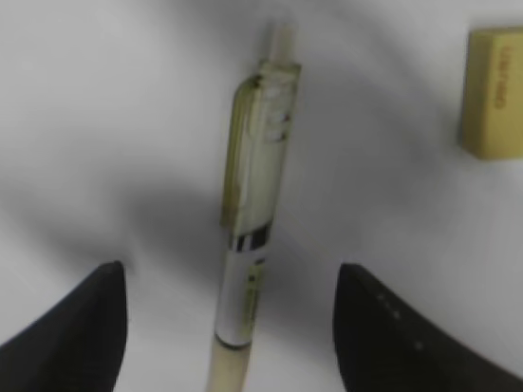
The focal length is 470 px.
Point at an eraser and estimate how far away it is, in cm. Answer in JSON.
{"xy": [492, 111], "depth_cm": 12.0}
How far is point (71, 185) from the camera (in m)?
0.134
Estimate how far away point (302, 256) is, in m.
0.146
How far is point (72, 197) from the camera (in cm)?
13.6
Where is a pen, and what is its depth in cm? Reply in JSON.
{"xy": [264, 99], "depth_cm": 12.0}
